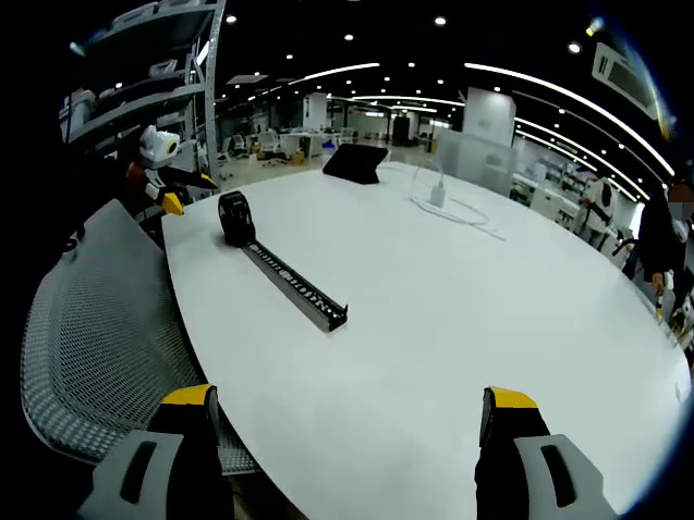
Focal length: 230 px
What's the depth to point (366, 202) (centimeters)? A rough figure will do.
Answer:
It's roughly 53 cm from the lens.
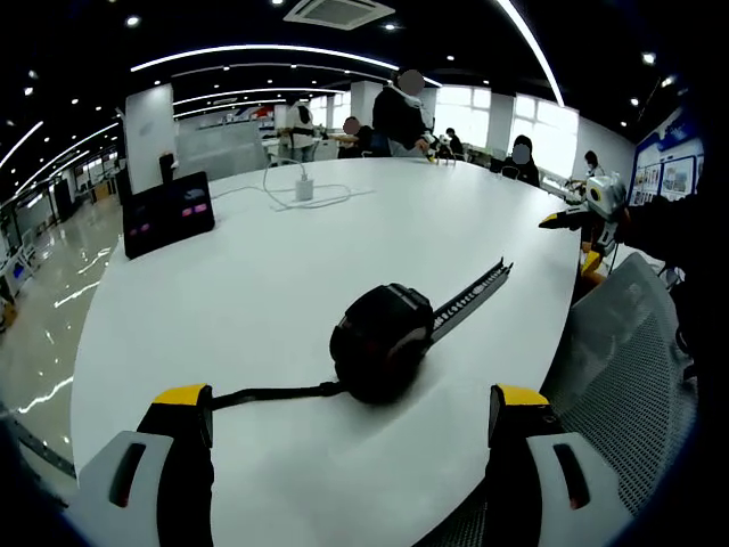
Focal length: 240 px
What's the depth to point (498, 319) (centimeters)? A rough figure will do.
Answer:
It's roughly 28 cm from the lens.
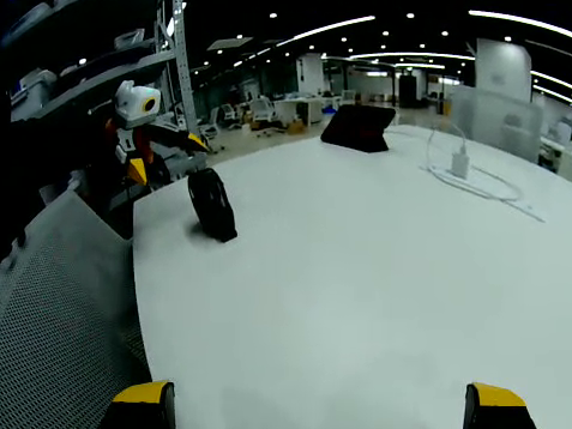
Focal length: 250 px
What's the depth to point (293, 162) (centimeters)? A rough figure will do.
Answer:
It's roughly 59 cm from the lens.
